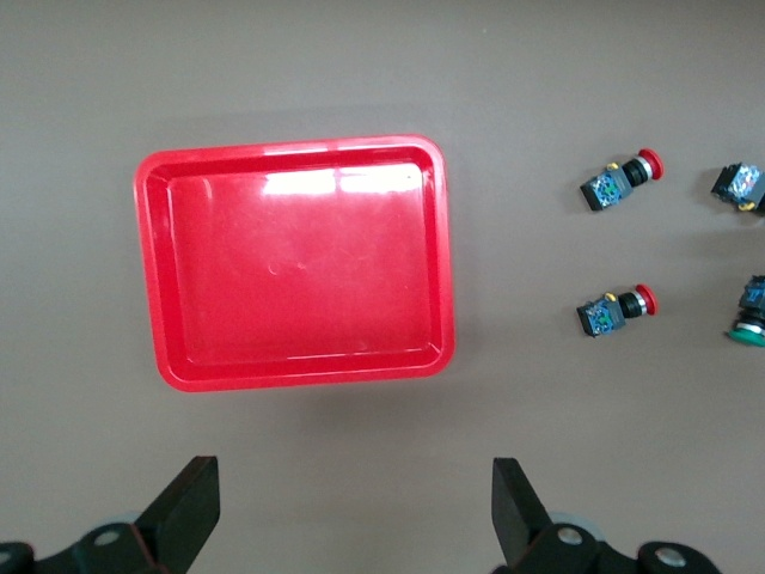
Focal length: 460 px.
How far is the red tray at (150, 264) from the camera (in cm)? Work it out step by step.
Real size ≈ 33.2 cm
Edges: (145, 274), (449, 253)
Size in pixels = √((449 - 145)² + (274 - 253)²) = 305 px
Distance = focal length × real size / size in pixels = 460 × 33.2 / 305 = 50.1 cm
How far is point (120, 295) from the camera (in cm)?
53.4
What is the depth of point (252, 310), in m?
0.538
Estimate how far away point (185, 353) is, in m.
0.541
